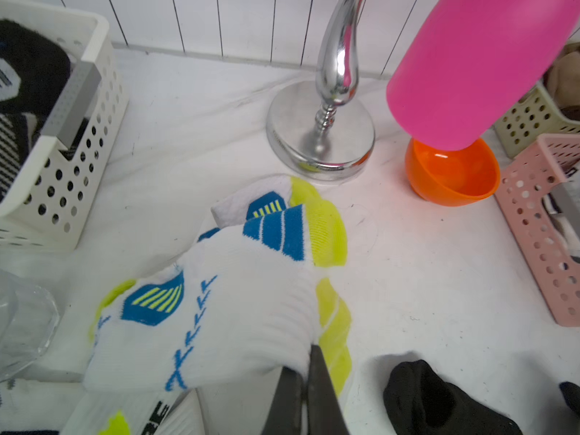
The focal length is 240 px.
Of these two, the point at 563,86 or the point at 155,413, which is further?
the point at 563,86

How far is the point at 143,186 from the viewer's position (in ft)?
0.85

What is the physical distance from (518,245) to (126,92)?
1.690 feet

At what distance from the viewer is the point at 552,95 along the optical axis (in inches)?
14.17

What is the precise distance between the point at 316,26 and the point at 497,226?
1.242ft

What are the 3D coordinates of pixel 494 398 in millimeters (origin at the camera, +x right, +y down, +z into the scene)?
(200, 166, 231)

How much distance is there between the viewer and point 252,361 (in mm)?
86

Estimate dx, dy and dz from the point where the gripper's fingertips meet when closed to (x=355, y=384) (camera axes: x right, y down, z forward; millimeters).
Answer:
(56, 90, 123)

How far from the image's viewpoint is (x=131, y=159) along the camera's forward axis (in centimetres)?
27.0

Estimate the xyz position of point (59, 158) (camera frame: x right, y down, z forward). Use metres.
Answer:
(-0.178, -0.042, 0.195)

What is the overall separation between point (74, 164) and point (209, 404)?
216 mm

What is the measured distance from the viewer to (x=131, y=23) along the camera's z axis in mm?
356

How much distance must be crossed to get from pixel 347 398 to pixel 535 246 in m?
0.29

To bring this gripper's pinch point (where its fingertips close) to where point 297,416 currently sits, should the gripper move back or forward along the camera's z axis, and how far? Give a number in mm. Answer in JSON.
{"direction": "back", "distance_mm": 36}

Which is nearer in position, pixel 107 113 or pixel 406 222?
pixel 107 113

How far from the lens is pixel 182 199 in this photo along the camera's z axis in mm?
261

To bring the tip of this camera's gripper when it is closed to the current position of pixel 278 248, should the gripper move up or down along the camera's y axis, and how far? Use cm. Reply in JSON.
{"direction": "up", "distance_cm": 3.6}

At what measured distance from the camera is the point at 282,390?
68 mm

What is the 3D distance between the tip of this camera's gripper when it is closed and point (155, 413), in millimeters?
143

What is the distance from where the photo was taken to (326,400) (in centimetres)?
6.5

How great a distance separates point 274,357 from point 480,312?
28.9cm

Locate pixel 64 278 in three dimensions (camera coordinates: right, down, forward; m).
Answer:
(-0.192, 0.049, 0.215)

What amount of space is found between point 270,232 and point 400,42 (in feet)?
1.45

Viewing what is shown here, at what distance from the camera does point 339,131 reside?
312 millimetres

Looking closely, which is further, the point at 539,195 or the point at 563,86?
the point at 563,86

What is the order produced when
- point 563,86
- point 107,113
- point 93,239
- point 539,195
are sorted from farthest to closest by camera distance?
1. point 563,86
2. point 539,195
3. point 107,113
4. point 93,239

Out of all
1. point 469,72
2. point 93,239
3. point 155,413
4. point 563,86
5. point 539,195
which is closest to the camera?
point 469,72
